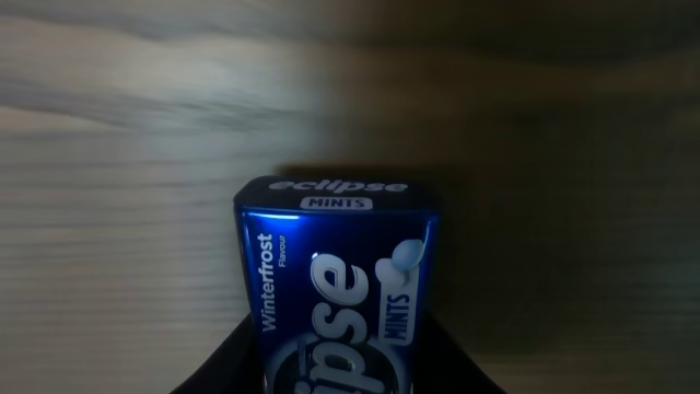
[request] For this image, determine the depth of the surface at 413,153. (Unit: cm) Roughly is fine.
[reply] Its depth is about 9cm.
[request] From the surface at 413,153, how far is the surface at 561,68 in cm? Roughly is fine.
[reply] Just about 4cm.
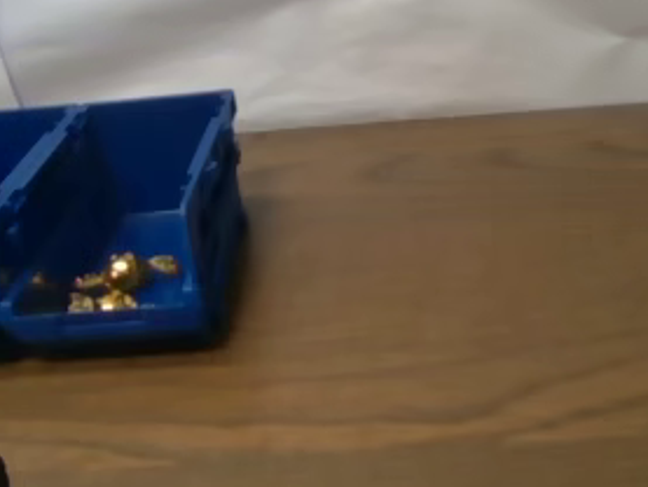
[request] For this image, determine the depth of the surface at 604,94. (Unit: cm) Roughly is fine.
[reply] Its depth is about 59cm.
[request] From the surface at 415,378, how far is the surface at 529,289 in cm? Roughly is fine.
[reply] Just about 9cm.
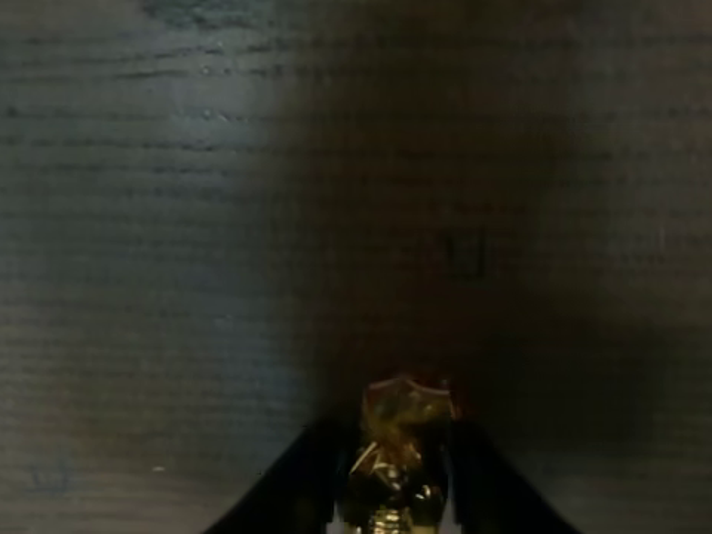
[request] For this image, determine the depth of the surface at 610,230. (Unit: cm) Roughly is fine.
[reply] Its depth is about 8cm.
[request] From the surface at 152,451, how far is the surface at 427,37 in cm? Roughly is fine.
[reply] Just about 9cm.
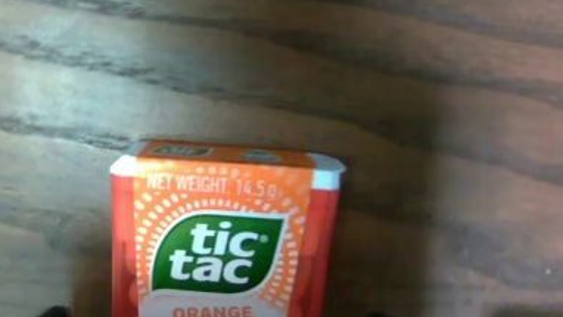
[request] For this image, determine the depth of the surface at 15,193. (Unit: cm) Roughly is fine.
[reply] Its depth is about 9cm.
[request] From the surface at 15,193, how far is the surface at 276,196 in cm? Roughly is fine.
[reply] Just about 5cm.
